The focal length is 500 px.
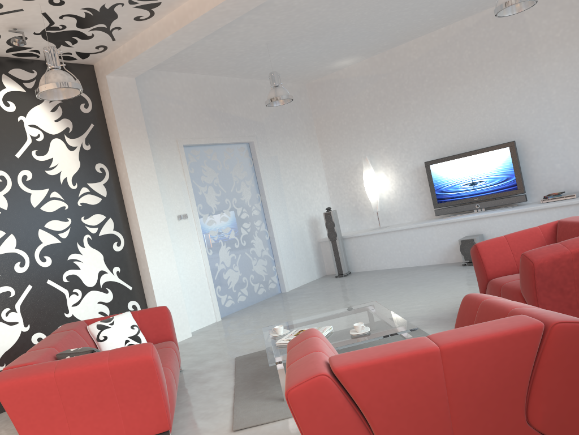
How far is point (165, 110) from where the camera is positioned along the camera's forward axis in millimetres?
6772

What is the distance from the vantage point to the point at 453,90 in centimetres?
769

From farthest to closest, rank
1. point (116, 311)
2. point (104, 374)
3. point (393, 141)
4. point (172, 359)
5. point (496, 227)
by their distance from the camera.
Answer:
point (393, 141)
point (496, 227)
point (116, 311)
point (172, 359)
point (104, 374)

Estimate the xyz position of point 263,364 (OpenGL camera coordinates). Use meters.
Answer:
(-0.23, -1.31, -4.47)

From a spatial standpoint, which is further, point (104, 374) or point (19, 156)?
point (19, 156)

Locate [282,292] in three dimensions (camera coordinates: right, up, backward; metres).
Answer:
(-0.11, -1.21, -8.10)

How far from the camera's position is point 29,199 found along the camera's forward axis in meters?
5.24

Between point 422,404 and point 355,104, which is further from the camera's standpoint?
point 355,104

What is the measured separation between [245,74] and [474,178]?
3843 millimetres

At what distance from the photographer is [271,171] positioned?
8.25m

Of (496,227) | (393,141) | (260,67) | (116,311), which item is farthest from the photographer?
(393,141)

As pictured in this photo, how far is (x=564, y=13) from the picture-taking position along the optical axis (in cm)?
664

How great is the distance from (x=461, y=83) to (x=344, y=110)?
2.12 m

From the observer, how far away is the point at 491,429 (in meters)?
1.86

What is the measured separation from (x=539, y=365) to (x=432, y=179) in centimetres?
627

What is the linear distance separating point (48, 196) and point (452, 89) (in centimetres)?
584

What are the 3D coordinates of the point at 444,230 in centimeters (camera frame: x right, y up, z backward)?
(231, -20, -749)

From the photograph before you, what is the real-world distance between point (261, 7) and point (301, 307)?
3.69m

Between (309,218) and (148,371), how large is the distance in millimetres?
5956

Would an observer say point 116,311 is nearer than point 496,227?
Yes

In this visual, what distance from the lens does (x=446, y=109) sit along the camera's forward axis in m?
7.79

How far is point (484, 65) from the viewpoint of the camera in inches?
289

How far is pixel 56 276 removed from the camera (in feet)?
17.5
